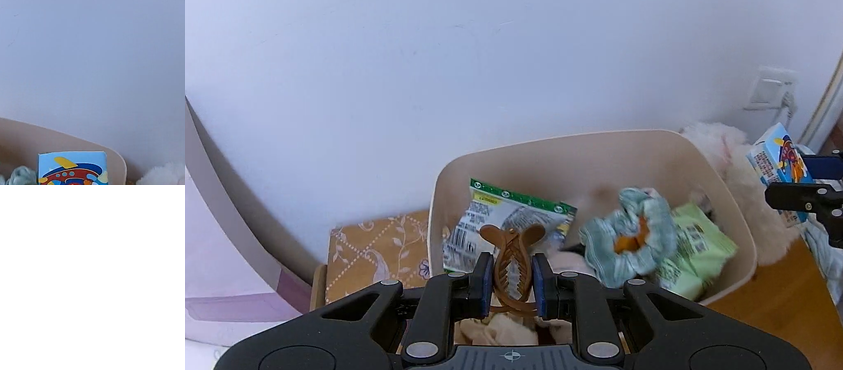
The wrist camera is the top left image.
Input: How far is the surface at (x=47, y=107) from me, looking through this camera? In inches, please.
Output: 15 in
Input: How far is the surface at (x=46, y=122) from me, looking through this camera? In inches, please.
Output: 16 in
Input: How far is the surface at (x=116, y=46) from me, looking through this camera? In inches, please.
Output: 12 in
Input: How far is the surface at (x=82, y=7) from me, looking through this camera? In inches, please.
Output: 11 in
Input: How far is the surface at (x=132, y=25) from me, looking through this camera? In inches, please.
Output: 11 in
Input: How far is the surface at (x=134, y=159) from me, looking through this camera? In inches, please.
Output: 15 in
